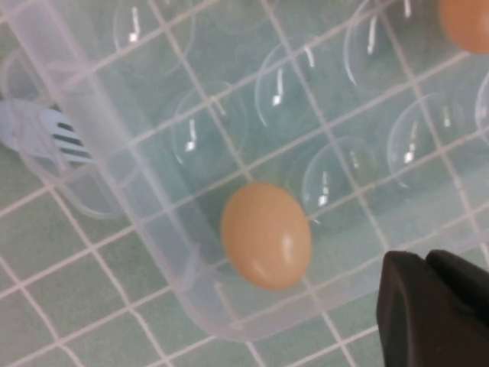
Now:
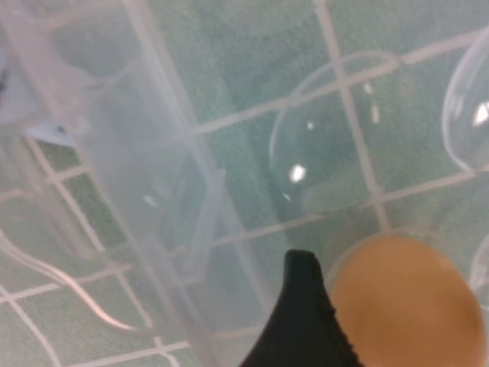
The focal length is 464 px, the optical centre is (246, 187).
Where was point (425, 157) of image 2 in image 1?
[264, 138]
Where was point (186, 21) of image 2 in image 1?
[121, 81]
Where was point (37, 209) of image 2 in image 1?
[39, 211]
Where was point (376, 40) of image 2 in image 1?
[221, 78]
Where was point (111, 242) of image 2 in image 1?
[88, 227]
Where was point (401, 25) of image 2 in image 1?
[231, 69]
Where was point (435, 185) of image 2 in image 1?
[274, 154]
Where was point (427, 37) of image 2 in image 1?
[246, 73]
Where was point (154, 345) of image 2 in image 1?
[124, 306]
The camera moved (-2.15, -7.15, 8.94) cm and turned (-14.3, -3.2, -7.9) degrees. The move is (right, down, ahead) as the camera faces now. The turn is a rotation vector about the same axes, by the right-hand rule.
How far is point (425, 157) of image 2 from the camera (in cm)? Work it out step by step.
Match in image 1: (264, 138)
Lens distortion: small
With the camera's turn undone = (264, 138) rotated by (14.3, 3.2, 7.9) degrees = (307, 20)
Parallax in y = 20 - 157 = -137 px
Pixels from centre = 20 - 187 = -167 px
Depth = (focal length × move down - pixels from centre × move ahead) / parallax = (464 × (-7.15) - (-167) × 8.94) / (-137) = (-3317.6 - (-1492.98)) / (-137) = -1824.62 / (-137) = 13.3 cm
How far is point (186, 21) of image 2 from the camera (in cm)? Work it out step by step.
Match in image 1: (121, 81)
Lens distortion: small
With the camera's turn undone = (121, 81) rotated by (14.3, 3.2, 7.9) degrees = (163, -65)
Parallax in y = -65 - 21 = -86 px
Pixels from centre = -65 - 187 = -252 px
Depth = (focal length × move down - pixels from centre × move ahead) / parallax = (464 × (-7.15) - (-252) × 8.94) / (-86) = (-3317.6 - (-2252.88)) / (-86) = -1064.72 / (-86) = 12.4 cm
